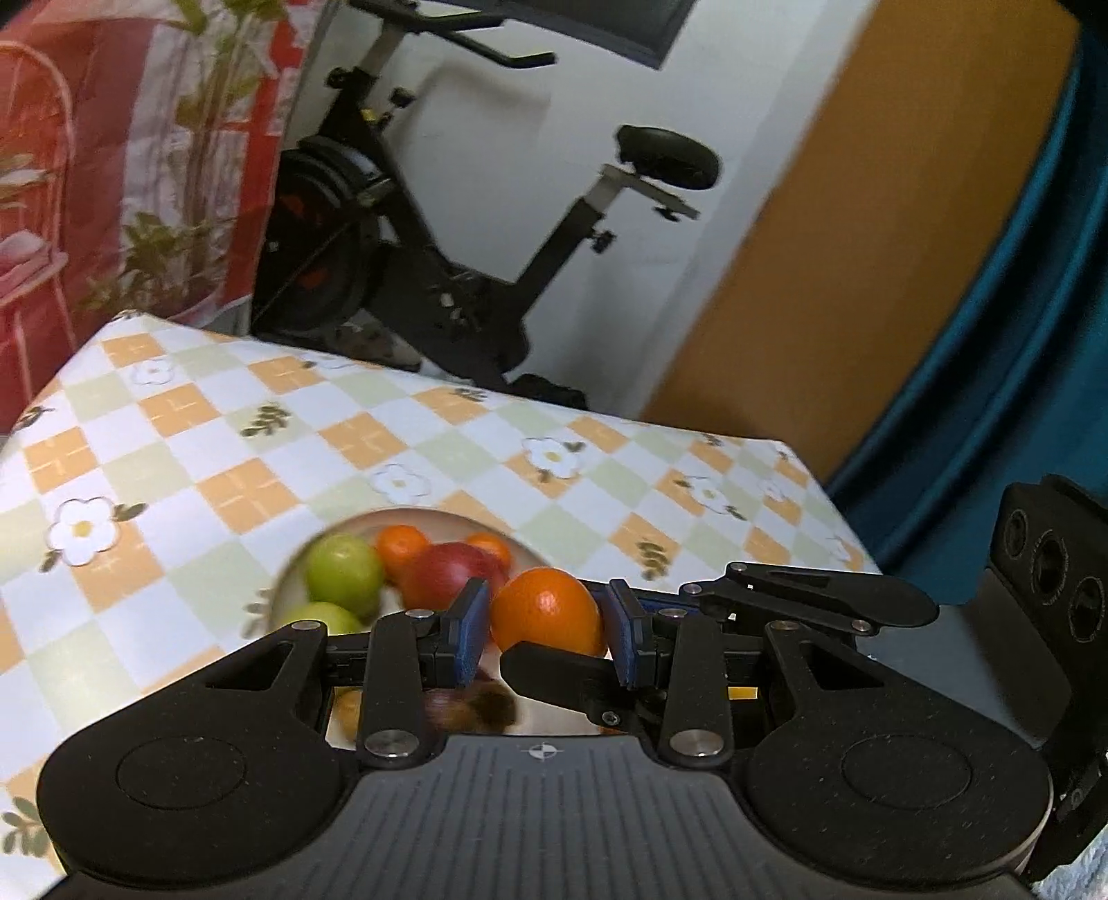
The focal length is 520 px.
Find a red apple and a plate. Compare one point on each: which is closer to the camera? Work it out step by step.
Red apple: at (436, 576), depth ≈ 24.9 cm
Plate: at (440, 526), depth ≈ 33.0 cm
Compare the depths: 24.9 < 33.0
Answer: red apple
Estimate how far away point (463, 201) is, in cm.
117.5
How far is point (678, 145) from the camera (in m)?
0.70
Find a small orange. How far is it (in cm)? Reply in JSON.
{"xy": [544, 604], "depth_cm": 14.6}
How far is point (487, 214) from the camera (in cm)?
118.2
